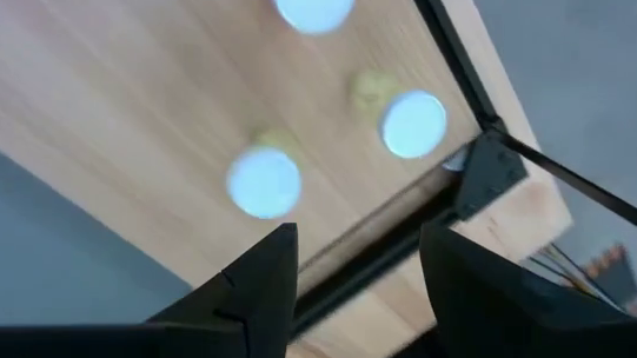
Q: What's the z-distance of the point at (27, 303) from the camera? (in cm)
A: 27 centimetres
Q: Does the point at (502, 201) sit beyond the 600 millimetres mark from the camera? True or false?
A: false
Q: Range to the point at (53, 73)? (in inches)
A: 7 inches
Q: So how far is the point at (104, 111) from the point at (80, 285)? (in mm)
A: 152 millimetres
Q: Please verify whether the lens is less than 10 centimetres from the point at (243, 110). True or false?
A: false
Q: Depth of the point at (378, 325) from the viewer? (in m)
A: 0.35 metres
